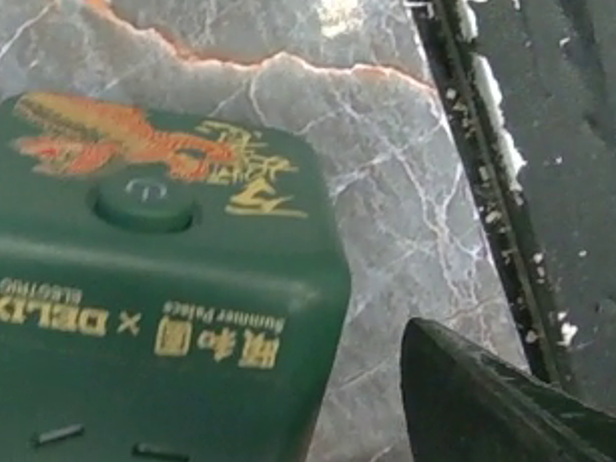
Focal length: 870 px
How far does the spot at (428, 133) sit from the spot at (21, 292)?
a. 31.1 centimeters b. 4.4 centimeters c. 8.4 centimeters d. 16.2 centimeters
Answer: c
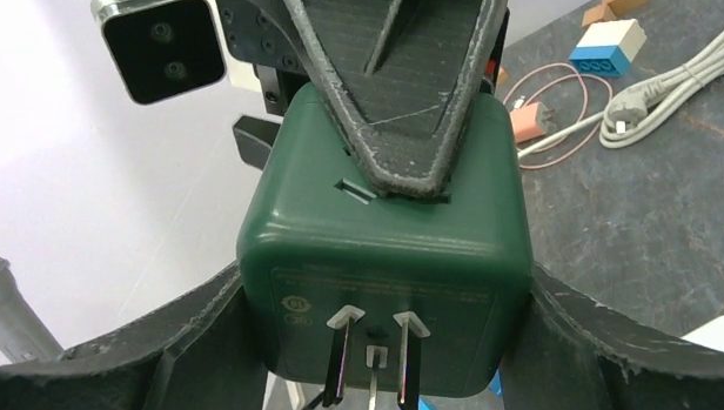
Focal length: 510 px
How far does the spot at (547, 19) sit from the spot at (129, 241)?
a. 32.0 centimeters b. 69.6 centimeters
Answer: b
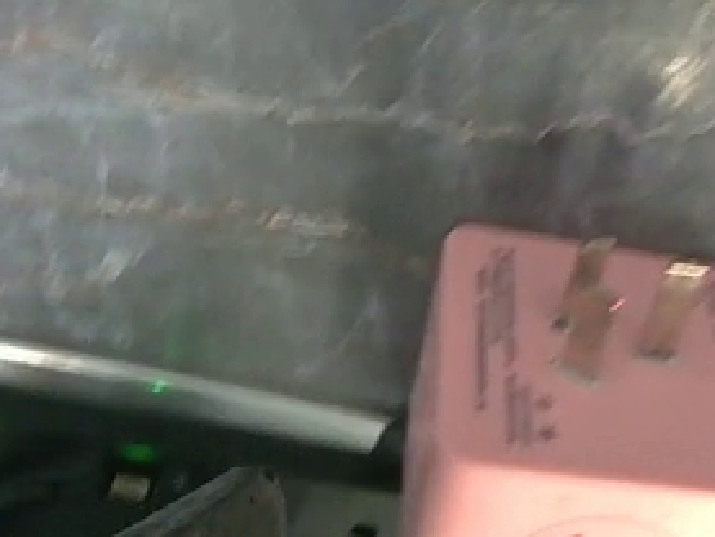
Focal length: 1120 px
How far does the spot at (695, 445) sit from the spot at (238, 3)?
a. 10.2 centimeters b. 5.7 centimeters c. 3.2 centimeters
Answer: a
